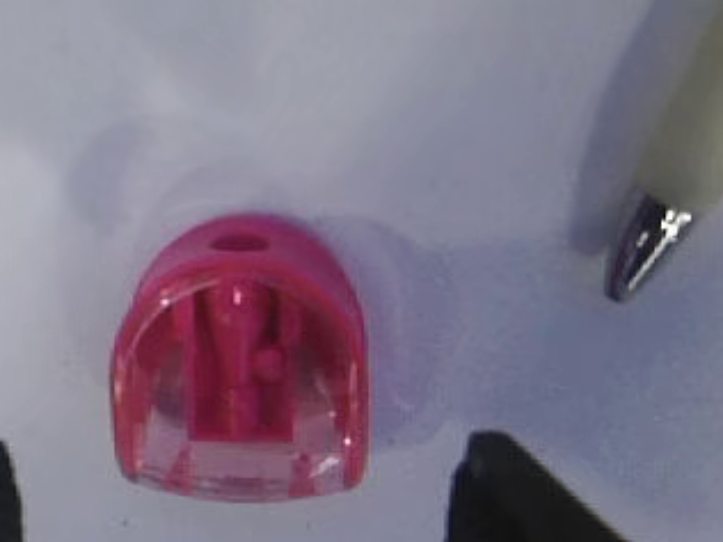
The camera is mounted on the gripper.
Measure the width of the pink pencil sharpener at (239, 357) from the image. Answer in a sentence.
In reality, the pink pencil sharpener at (239, 357) is 1.4 inches wide.
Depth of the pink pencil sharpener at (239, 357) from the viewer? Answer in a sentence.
The camera is separated from the pink pencil sharpener at (239, 357) by 6.1 inches.
